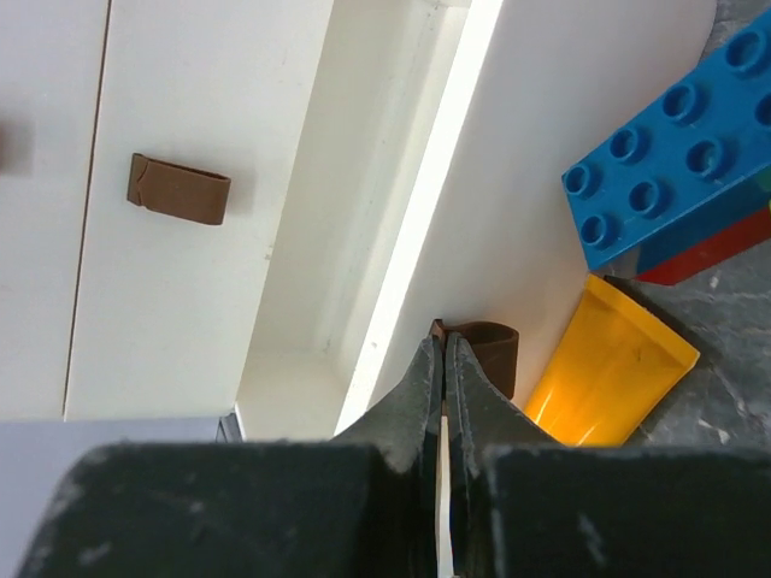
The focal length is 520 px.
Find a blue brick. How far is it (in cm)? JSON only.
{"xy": [753, 127], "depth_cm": 10.8}
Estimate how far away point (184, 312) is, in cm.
25.1
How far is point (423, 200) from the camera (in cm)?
13.6
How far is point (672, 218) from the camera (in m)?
0.120
